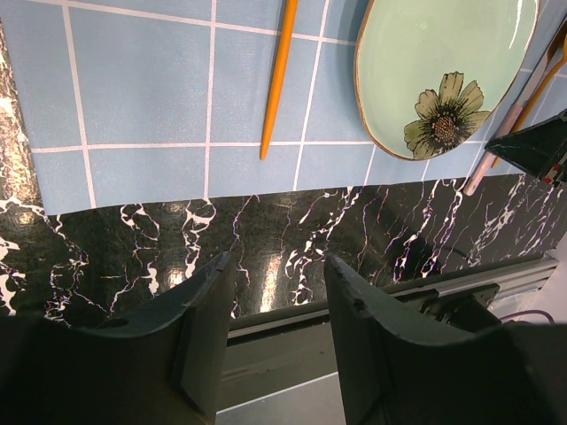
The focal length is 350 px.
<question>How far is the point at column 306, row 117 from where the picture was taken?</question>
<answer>Roughly 11.3 in from the viewpoint.</answer>
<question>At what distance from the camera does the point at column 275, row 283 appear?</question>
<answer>I'd estimate 14.9 in.</answer>
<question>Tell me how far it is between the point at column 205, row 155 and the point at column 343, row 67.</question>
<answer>I get 5.2 in.</answer>
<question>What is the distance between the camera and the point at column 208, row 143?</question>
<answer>Depth: 10.3 in.</answer>
